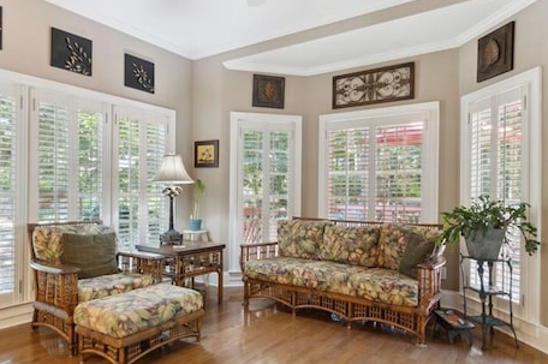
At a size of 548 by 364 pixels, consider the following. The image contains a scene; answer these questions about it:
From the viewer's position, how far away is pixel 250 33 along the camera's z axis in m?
4.48

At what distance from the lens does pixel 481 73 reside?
3.57 m

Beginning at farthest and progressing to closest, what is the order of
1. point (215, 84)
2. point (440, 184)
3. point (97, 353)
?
point (215, 84) → point (440, 184) → point (97, 353)

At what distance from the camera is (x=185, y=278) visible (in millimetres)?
3735

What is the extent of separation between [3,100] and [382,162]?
12.8ft

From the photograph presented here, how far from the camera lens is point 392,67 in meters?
4.35

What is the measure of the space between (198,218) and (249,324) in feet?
6.63

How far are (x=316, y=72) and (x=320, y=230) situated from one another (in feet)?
7.23

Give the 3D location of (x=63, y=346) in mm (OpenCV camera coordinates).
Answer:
(-1701, 1340, 2935)

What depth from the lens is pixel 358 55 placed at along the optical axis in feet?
14.7

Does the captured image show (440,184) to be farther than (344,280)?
Yes

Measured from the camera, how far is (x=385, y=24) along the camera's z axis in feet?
12.1

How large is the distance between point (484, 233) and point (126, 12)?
421cm

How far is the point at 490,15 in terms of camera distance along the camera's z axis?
338 cm

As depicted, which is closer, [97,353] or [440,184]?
[97,353]

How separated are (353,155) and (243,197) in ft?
5.14

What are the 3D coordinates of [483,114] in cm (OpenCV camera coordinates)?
(212, -67, 353)

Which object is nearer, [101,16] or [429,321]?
[429,321]

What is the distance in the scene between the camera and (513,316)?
303 cm

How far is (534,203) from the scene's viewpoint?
9.43ft

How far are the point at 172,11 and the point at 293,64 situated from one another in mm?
1614

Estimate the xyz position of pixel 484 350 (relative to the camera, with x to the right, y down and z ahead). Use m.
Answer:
(1.72, 1.38, 2.75)

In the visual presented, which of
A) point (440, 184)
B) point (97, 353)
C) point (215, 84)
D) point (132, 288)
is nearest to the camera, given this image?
point (97, 353)
